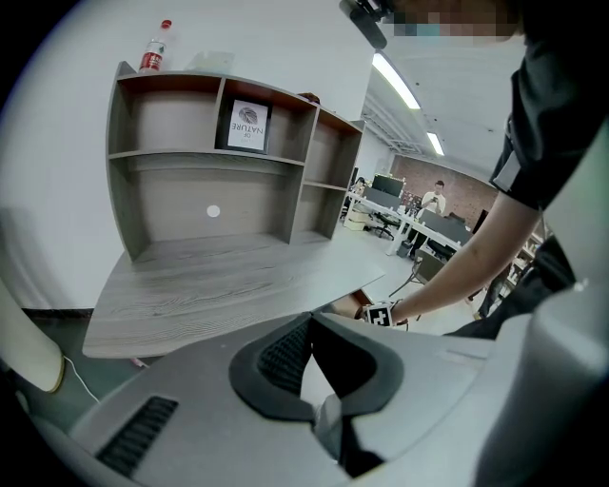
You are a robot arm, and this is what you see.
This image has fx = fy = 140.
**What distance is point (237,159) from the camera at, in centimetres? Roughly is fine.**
46 cm

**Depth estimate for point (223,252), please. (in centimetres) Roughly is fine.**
49 cm

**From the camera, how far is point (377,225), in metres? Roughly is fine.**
3.46 m

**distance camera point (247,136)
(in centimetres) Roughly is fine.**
41 cm

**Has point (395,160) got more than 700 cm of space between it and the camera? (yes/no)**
no

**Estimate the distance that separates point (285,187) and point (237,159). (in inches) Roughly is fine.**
9 in

